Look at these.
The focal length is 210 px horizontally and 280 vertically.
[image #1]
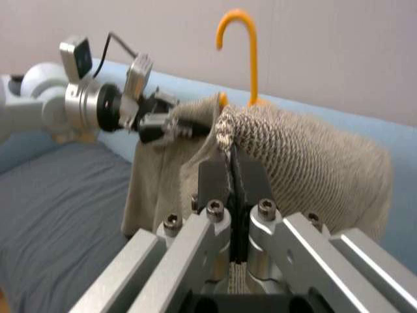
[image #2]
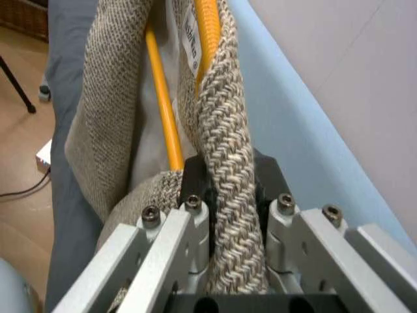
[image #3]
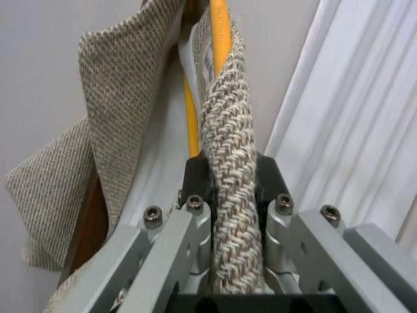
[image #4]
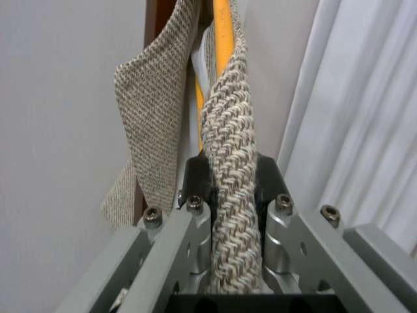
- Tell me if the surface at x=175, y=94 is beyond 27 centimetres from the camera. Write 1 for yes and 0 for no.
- 0
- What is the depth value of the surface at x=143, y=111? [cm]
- 16 centimetres
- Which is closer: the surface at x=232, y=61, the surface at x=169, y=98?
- the surface at x=232, y=61
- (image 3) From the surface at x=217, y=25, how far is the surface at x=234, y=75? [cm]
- 3 centimetres
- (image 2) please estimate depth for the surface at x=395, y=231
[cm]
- 50 centimetres
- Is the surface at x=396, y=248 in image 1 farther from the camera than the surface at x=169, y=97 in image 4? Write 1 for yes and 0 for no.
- 1
